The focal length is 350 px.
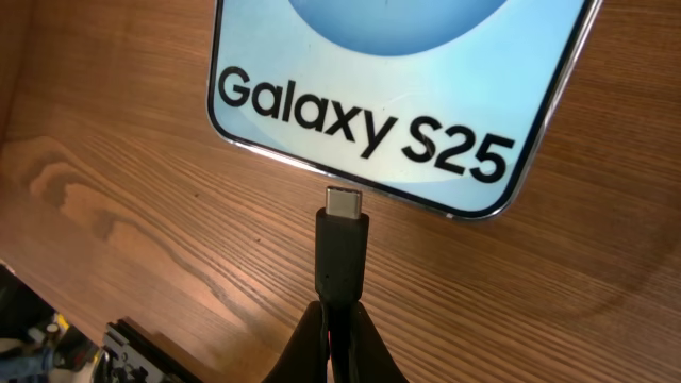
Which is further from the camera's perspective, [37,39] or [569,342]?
[37,39]

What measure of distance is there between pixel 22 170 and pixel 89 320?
11.57 inches

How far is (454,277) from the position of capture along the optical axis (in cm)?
28.9

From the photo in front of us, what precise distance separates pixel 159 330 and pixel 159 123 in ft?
0.862

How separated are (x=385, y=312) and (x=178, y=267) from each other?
0.262 meters

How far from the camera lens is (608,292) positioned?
0.246 meters

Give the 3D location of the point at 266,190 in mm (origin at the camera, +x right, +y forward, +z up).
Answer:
(-76, 370, -1)

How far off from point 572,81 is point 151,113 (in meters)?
0.465

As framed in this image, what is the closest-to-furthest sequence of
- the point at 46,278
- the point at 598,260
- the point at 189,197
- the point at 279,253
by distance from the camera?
the point at 598,260
the point at 279,253
the point at 189,197
the point at 46,278

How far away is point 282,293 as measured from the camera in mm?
358

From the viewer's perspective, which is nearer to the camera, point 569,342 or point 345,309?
point 345,309

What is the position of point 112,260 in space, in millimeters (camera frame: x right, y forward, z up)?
(-311, 474, -96)

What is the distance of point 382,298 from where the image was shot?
31.3 cm

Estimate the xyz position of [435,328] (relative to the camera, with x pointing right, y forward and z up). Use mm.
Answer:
(84, 293, -117)

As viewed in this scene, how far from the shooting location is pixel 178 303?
41.9 cm

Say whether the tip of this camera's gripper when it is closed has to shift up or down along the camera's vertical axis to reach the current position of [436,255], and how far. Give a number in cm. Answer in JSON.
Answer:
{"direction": "down", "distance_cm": 2.1}

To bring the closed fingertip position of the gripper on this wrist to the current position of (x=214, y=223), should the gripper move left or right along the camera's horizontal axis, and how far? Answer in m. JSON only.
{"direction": "left", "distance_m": 0.141}

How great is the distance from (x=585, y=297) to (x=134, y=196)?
0.503 metres

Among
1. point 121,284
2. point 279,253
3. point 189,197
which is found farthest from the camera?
point 121,284

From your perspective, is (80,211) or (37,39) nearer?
(80,211)

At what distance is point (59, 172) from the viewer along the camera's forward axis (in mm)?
533

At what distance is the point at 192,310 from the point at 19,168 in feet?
1.450

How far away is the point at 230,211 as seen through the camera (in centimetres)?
38.9

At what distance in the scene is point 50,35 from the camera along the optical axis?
0.559 meters

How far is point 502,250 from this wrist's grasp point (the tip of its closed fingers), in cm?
22.4

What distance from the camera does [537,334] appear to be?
26.3 centimetres

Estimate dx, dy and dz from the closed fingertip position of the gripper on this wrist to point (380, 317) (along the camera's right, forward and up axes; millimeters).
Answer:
(39, 218, -81)
